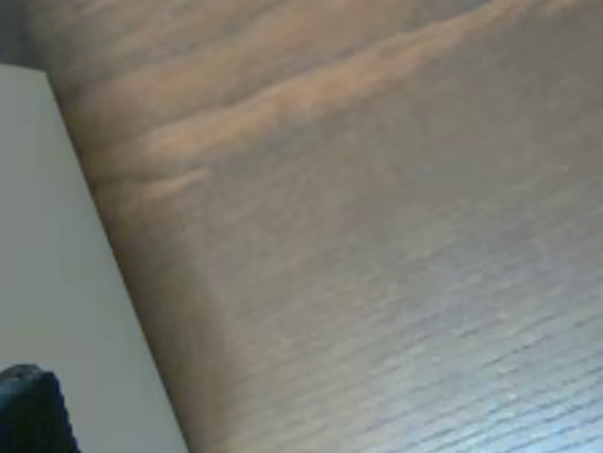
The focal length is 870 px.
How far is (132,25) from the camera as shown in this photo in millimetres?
354

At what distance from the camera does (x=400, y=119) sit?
313mm

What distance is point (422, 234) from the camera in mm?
312

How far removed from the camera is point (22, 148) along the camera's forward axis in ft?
1.11

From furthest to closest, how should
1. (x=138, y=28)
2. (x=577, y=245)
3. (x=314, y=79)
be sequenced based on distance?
(x=138, y=28) > (x=314, y=79) > (x=577, y=245)

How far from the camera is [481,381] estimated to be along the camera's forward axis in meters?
0.31

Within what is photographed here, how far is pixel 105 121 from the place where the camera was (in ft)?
1.18

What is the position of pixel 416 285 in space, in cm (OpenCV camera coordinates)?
(4.2, 2.1, 31.3)

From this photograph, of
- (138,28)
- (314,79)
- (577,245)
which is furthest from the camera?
(138,28)

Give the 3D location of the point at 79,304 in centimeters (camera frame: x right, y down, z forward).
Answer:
(-7.5, 2.6, 32.9)

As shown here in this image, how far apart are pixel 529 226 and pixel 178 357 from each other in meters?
0.14

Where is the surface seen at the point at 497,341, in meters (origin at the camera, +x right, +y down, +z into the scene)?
(0.069, 0.040, 0.303)

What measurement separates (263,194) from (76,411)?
95 millimetres

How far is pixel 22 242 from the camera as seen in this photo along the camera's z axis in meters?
0.32

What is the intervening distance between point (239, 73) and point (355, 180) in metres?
0.06

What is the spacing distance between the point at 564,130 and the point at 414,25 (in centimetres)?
6.7

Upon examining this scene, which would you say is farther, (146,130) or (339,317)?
(146,130)

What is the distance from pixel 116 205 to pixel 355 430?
127mm

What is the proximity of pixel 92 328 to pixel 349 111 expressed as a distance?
0.12 metres

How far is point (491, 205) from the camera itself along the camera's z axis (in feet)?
0.99

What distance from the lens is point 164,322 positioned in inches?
13.90

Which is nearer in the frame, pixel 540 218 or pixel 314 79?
pixel 540 218

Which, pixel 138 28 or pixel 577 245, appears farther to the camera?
pixel 138 28
